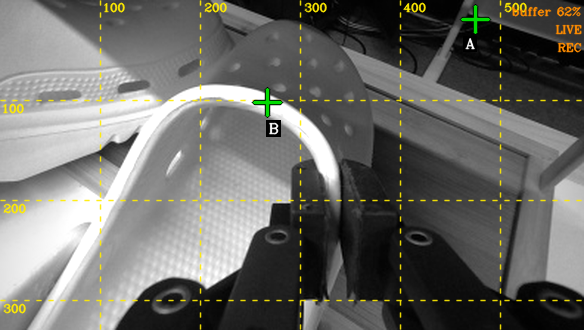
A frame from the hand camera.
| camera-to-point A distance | 1.668 m. |
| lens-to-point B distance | 0.102 m. |
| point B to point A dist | 1.997 m. |
